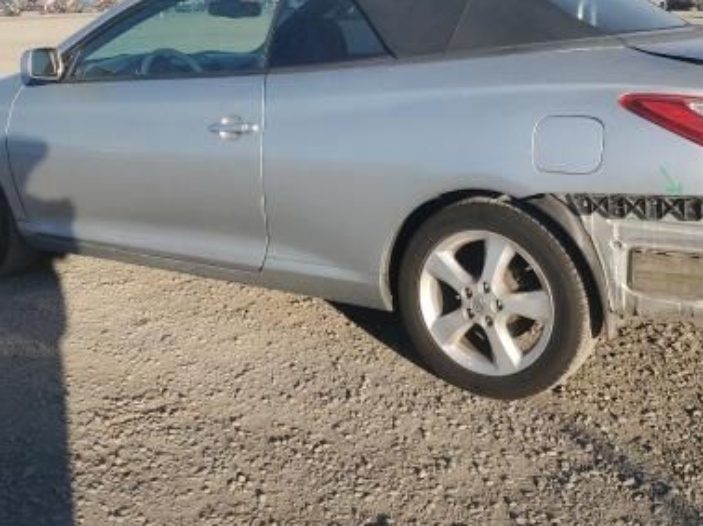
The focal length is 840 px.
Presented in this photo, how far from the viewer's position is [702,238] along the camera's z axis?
8.63 feet

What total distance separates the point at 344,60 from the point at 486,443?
1.59 metres

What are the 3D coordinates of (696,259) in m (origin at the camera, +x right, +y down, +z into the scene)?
(1.12, -0.01, 2.67)

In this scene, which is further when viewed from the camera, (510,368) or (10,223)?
(10,223)

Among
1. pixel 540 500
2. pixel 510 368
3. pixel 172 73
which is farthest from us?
pixel 172 73

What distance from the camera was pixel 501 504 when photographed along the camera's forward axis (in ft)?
8.51

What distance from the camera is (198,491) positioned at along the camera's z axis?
2.74 m

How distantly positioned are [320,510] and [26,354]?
184 centimetres

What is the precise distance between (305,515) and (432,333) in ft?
3.08

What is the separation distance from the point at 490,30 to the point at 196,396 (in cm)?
183

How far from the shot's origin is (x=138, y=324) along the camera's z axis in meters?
4.08

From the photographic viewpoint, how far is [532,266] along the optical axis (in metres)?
2.97

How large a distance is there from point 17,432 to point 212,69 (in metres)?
1.72

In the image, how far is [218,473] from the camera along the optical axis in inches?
112

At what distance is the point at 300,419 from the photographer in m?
3.16

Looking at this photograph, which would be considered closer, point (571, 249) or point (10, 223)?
point (571, 249)

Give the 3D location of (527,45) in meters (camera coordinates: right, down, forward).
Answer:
(0.66, -0.82, 3.10)

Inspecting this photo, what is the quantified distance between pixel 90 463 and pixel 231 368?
79 centimetres

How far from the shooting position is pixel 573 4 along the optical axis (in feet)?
10.9

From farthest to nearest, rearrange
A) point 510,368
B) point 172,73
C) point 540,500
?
point 172,73 → point 510,368 → point 540,500

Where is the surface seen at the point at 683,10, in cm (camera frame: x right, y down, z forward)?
(1775, -1352, 4366)

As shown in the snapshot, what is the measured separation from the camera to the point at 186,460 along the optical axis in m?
2.92
